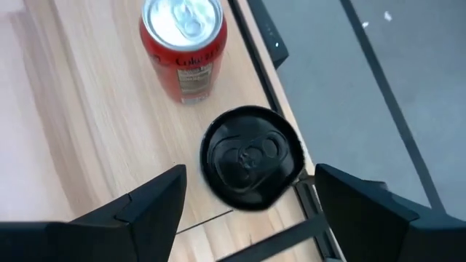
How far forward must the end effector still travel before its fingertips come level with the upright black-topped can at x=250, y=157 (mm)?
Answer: 14 millimeters
